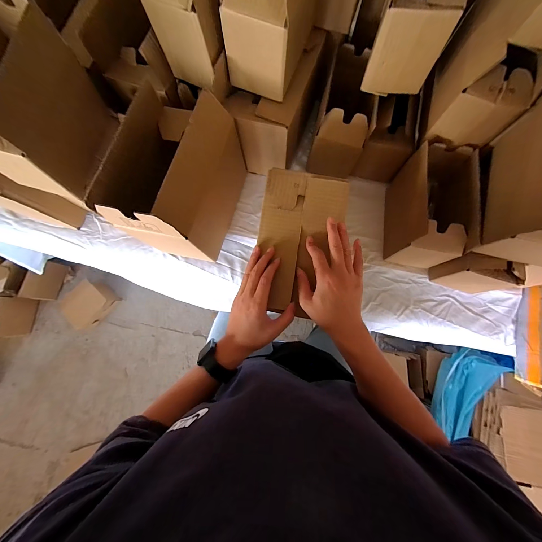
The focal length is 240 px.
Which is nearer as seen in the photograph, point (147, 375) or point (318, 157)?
point (318, 157)

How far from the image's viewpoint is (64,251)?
102.6 cm

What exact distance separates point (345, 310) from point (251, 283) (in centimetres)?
13.9

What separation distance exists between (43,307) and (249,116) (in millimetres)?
1359

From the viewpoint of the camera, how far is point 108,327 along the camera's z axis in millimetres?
1118

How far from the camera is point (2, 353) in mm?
1067

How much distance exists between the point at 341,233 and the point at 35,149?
0.430 meters

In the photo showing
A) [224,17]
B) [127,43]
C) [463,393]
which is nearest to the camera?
[224,17]

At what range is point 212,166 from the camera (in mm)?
383

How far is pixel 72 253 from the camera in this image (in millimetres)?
1052

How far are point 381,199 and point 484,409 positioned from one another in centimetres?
66.2

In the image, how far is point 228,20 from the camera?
0.321 metres

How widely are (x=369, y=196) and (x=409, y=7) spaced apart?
1.018 ft

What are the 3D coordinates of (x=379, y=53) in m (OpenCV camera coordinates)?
(0.165, -0.329, 0.359)

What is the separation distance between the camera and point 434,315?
512 millimetres

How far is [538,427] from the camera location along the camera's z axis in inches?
23.39

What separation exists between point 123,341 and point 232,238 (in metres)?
0.921

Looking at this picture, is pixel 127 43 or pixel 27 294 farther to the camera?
pixel 27 294

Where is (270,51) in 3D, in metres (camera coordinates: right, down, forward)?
(0.000, -0.314, 0.338)

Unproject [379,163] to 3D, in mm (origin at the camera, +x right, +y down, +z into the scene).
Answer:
(234, -233, 511)

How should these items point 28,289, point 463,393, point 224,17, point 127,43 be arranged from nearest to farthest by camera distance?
point 224,17 < point 127,43 < point 463,393 < point 28,289

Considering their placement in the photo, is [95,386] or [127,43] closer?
[127,43]

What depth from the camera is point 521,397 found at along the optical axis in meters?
0.643
